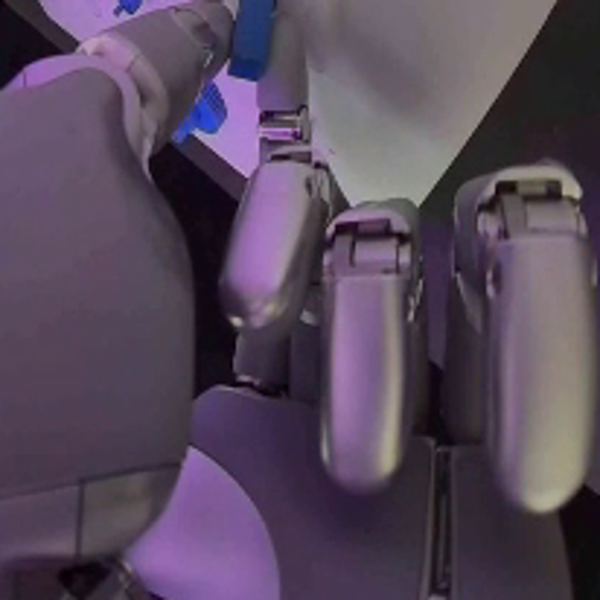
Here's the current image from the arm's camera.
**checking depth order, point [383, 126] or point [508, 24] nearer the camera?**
Point [508, 24]

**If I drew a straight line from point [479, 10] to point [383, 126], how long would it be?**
About 6.1 centimetres

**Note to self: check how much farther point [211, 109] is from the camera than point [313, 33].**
About 9.3 centimetres

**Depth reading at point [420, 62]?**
About 10.8 centimetres

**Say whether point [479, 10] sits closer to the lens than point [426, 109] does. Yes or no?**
Yes

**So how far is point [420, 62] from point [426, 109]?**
About 1.7 centimetres

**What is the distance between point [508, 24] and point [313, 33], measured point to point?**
About 5.9 centimetres

